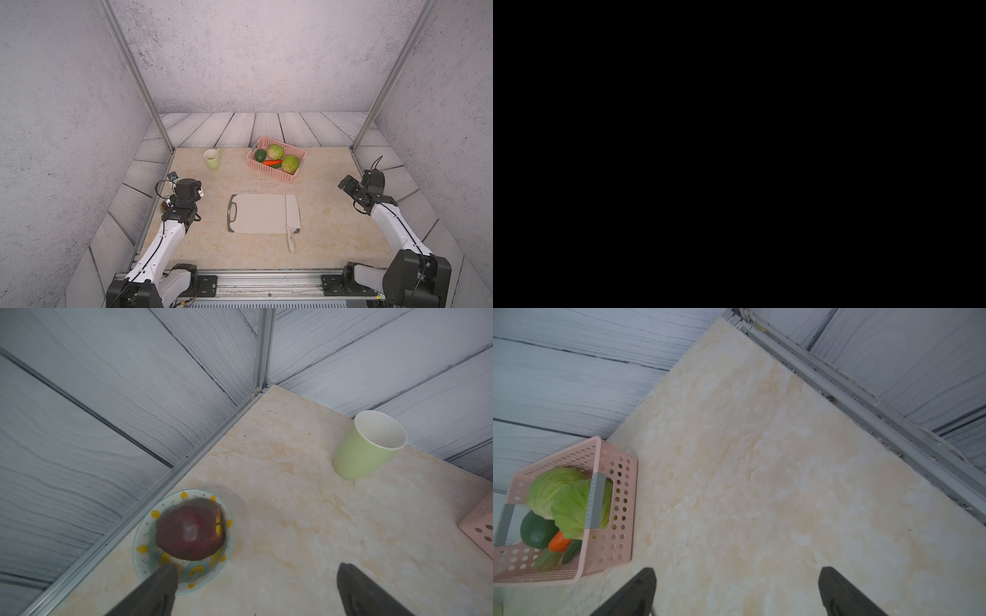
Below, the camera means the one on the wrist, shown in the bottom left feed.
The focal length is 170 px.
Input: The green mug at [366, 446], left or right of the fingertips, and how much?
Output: To be in line with the green mug at [366, 446], the fingertips should slide 16.8 cm right.
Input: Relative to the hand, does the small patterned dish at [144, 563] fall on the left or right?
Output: To line up with the small patterned dish at [144, 563], the gripper must shift left.
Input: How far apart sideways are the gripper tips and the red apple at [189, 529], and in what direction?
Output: The left/right displacement of the red apple at [189, 529] relative to the tool tip is 7.0 cm left.
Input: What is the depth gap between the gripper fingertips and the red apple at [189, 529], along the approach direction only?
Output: The forward offset of the red apple at [189, 529] from the gripper's fingertips along the gripper's axis is 8.2 cm.
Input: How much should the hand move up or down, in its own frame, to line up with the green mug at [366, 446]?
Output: The vertical component of the green mug at [366, 446]'s offset from the gripper axis, in the wrist image, is 0.1 cm up.
